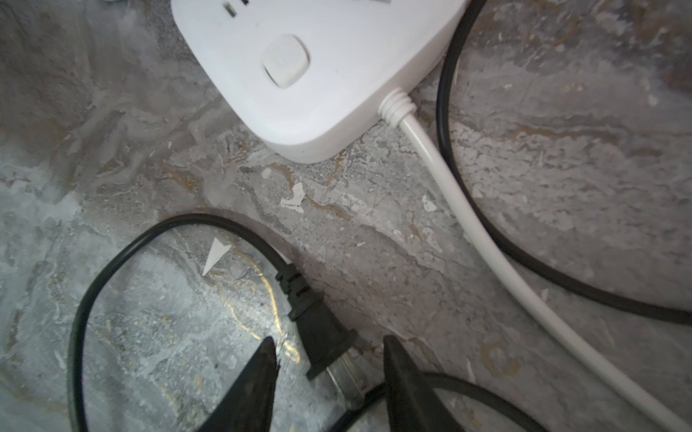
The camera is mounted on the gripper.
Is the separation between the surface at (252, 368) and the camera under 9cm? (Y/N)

Y

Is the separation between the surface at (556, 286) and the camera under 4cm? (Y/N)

N

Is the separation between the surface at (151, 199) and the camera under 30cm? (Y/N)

Y

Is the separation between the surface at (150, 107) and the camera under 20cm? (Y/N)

Y

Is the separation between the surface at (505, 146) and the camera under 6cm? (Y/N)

N

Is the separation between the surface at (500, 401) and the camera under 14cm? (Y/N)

Y

